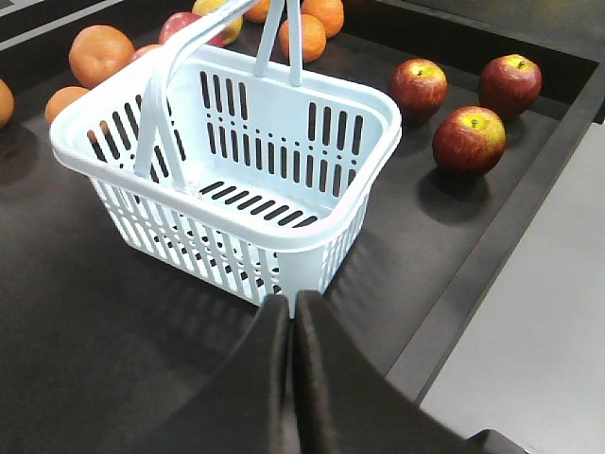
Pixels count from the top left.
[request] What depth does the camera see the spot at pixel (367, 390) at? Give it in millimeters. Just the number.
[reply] 75
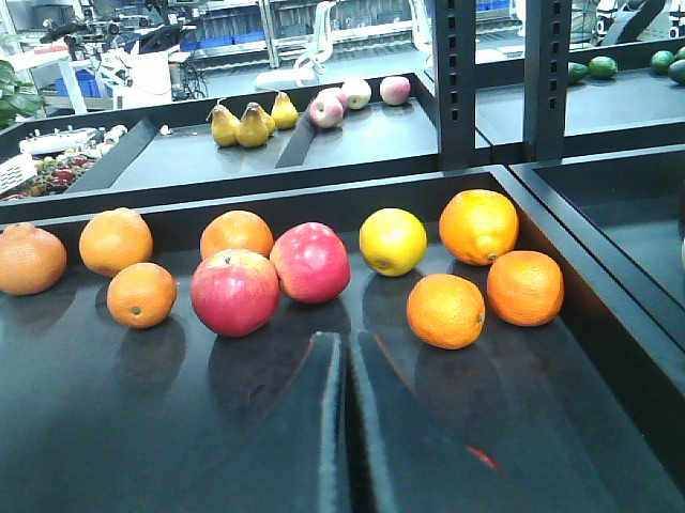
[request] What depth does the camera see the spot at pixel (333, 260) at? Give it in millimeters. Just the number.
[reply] 592
